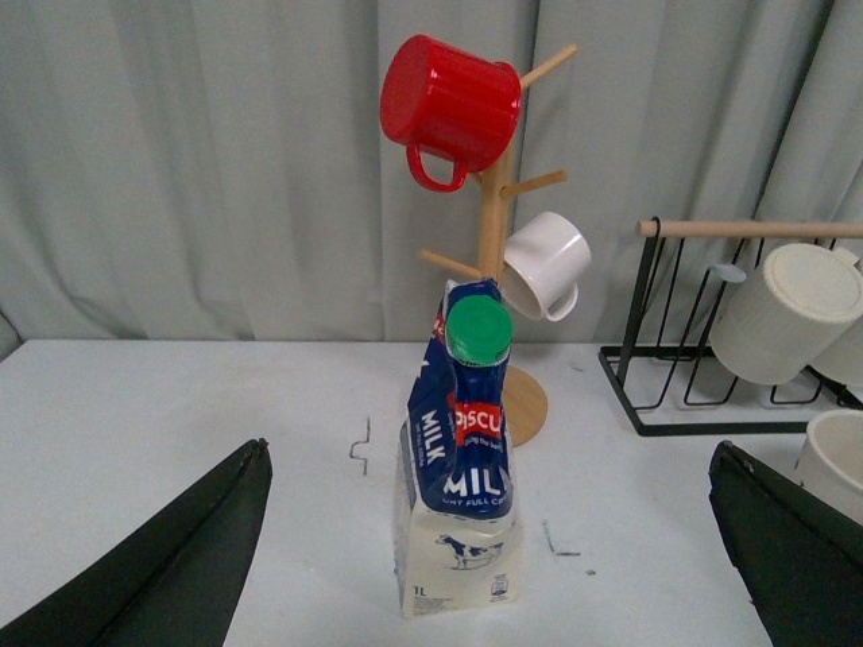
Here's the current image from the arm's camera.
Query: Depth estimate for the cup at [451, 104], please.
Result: ~0.324 metres
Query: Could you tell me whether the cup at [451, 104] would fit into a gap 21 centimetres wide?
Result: Yes
